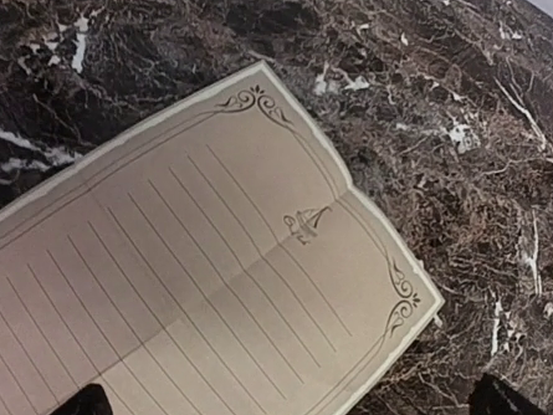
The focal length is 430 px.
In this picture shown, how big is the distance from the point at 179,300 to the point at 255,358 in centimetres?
4.7

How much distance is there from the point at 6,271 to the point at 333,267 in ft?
0.55

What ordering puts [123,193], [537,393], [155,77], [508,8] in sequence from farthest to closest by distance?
[508,8]
[537,393]
[155,77]
[123,193]

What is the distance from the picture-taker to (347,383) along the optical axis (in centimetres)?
21.5

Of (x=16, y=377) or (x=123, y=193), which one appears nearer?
(x=16, y=377)

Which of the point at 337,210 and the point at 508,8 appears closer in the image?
the point at 337,210

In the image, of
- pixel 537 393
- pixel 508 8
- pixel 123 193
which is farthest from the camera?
pixel 508 8

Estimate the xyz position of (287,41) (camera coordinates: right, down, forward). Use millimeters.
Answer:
(7, -107, 262)

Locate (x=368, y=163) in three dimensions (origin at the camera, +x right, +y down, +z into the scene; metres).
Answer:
(0.057, -0.027, 0.258)

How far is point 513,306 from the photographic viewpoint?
27.4 cm

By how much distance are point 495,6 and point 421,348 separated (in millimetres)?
365

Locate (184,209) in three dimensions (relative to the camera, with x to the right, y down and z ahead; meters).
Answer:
(-0.046, 0.001, 0.210)

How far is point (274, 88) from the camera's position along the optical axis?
0.25 m

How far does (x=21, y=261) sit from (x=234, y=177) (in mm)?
116

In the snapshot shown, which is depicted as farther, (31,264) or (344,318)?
(344,318)

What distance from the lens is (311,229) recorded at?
23.2 centimetres

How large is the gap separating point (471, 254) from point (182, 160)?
198mm

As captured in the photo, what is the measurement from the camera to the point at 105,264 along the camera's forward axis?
0.19 metres

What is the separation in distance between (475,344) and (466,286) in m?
0.04

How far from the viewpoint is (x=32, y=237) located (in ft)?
0.59

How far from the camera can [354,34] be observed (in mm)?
287

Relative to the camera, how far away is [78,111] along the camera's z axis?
20.3 centimetres

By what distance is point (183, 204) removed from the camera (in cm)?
21.0
